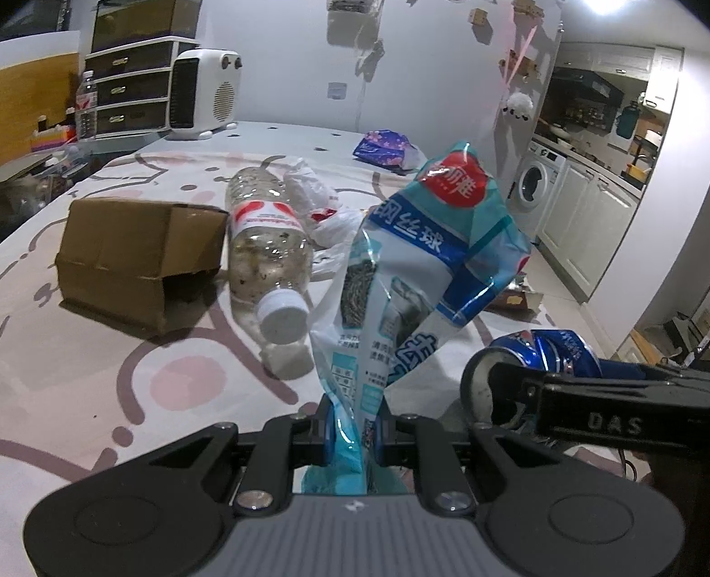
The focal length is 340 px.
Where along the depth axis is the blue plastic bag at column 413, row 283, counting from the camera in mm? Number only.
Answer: 146
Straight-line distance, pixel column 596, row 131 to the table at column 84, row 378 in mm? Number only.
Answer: 3563
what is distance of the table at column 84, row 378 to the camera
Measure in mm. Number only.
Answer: 165
